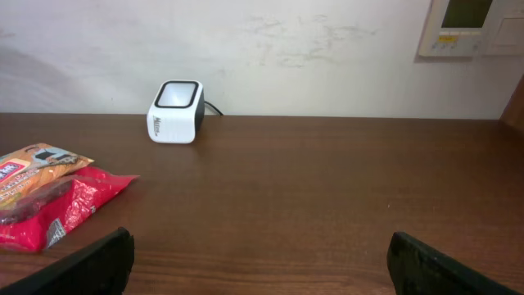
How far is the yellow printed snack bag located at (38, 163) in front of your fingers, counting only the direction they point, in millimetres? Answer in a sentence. To be level with the yellow printed snack bag located at (38, 163), the gripper must still advance 251 mm.
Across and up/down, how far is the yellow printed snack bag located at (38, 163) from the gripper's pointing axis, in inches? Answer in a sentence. It's 12.3 in left and 4.1 in down in the gripper's frame.
